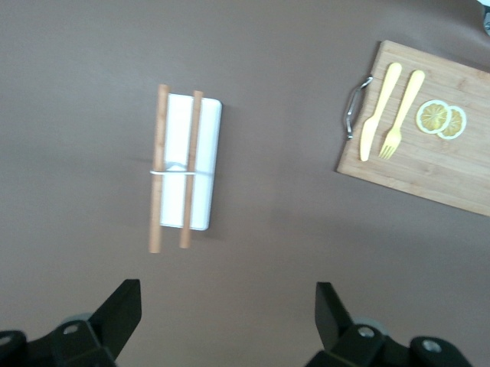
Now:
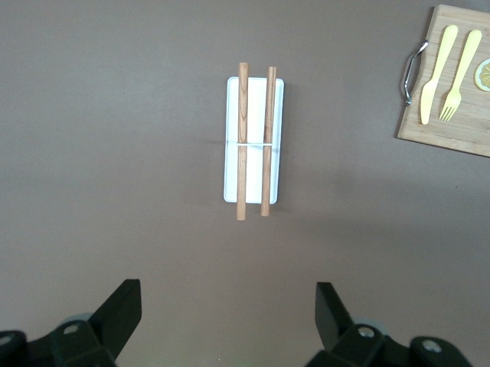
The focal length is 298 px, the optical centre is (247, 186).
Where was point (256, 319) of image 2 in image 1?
[181, 348]
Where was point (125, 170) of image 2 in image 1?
[44, 182]
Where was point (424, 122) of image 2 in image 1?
[363, 159]
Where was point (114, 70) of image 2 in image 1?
[35, 72]
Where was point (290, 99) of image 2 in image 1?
[227, 121]
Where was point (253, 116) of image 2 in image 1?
[181, 139]
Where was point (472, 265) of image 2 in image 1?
[403, 305]
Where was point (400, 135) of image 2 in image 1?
[339, 169]
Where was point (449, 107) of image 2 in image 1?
[389, 146]
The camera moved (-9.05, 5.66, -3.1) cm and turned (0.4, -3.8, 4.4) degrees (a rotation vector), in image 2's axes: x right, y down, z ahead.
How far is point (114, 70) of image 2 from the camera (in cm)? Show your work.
Same point in image 1: (35, 72)
Lens distortion: small
Corrected for the turn = (35, 72) rotated by (-0.4, 3.8, -4.4) degrees = (56, 94)
Parallax in x = 56 − 114 = -58 px
Pixels from centre = 56 − 247 = -191 px
Depth = (focal length × move right − pixels from centre × move ahead) / parallax = (298 × (-9.05) − (-191) × (-3.1)) / (-58) = (-2696.9 − 592.1) / (-58) = -3289 / (-58) = 56.7 cm
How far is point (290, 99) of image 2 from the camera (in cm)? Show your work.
Same point in image 1: (227, 121)
Lens distortion: small
Corrected for the turn = (227, 121) rotated by (-0.4, 3.8, -4.4) degrees = (242, 124)
Parallax in x = 242 − 290 = -48 px
Pixels from centre = 242 − 247 = -5 px
Depth = (focal length × move right − pixels from centre × move ahead) / parallax = (298 × (-9.05) − (-5) × (-3.1)) / (-48) = (-2696.9 − 15.5) / (-48) = -2712.4 / (-48) = 56.5 cm
